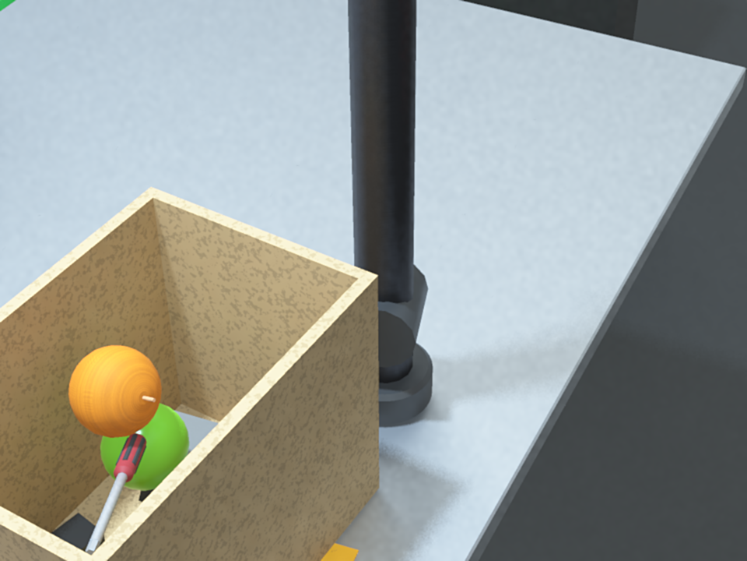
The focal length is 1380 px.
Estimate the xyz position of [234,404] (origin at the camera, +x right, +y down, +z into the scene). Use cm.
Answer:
(-11.3, 10.1, 112.3)

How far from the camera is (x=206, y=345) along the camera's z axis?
3.597 ft

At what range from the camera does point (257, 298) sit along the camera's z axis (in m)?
1.026

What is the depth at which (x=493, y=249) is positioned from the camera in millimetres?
1327

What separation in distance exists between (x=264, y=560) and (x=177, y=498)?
159mm

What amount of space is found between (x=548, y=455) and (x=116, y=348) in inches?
55.92

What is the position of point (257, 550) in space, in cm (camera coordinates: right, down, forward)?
(-7.9, 18.3, 93.7)

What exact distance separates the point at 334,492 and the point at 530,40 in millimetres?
780

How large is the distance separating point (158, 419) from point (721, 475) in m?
1.456

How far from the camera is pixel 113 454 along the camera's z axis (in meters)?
0.961

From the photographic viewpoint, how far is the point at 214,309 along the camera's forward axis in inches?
41.87

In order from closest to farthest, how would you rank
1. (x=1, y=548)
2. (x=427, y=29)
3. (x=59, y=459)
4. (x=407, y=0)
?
(x=1, y=548)
(x=407, y=0)
(x=59, y=459)
(x=427, y=29)

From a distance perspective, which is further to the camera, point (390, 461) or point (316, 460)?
point (390, 461)

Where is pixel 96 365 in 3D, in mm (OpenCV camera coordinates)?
(-185, 57, 919)

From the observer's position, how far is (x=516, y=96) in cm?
153.4

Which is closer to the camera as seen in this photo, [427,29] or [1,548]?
[1,548]

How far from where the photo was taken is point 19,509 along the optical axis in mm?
1013

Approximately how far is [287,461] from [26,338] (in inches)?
7.88

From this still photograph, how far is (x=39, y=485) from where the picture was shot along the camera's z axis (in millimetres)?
1024

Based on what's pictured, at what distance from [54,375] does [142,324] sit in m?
0.099

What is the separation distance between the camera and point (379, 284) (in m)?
1.070

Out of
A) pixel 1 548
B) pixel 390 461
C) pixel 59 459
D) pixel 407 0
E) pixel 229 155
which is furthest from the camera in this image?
pixel 229 155

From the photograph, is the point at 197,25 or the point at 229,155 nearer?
the point at 229,155
